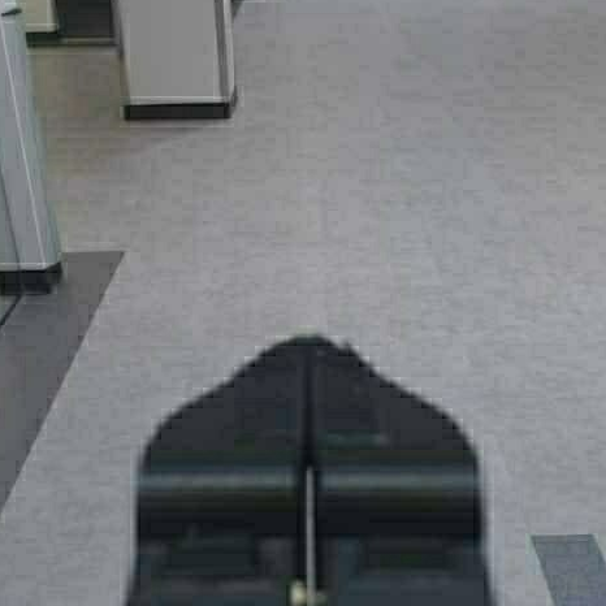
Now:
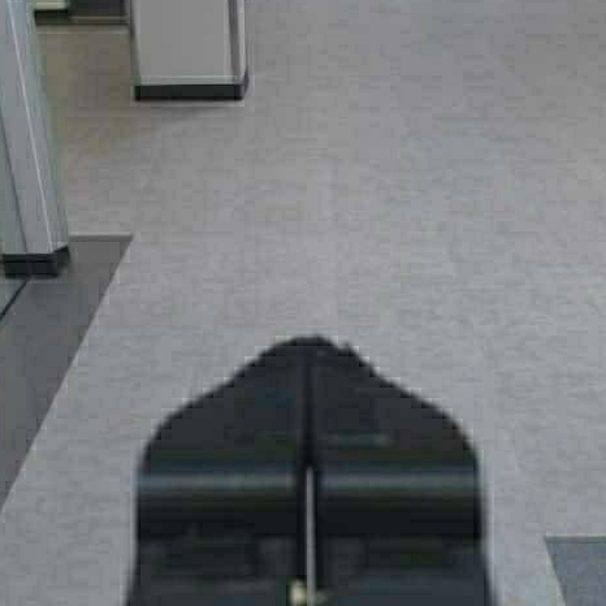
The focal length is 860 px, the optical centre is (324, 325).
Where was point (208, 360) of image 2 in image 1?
[201, 372]
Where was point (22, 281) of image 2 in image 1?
[15, 297]
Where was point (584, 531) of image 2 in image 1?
[570, 530]
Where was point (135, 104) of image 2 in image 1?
[125, 124]
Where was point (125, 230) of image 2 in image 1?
[116, 247]
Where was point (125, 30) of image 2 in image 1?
[115, 51]
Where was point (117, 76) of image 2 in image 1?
[107, 96]
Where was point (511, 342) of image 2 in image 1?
[498, 349]
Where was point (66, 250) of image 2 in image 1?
[59, 266]
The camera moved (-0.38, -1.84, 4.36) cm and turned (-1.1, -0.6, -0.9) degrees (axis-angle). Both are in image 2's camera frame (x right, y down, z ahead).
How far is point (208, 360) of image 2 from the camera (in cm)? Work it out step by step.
In image 1: (201, 372)
Lens distortion: small
Without the rotation = (201, 372) rotated by (1.1, 0.6, 0.9) degrees = (210, 354)
Disparity in y = 354 - 360 = -6 px, too small to triangulate
Estimated depth ~ 220.3 cm
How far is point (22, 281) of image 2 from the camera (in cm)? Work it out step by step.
In image 1: (15, 297)
Lens distortion: small
Without the rotation = (15, 297) rotated by (1.1, 0.6, 0.9) degrees = (25, 276)
Disparity in y = 276 - 281 = -5 px, too small to triangulate
Estimated depth ~ 258.2 cm
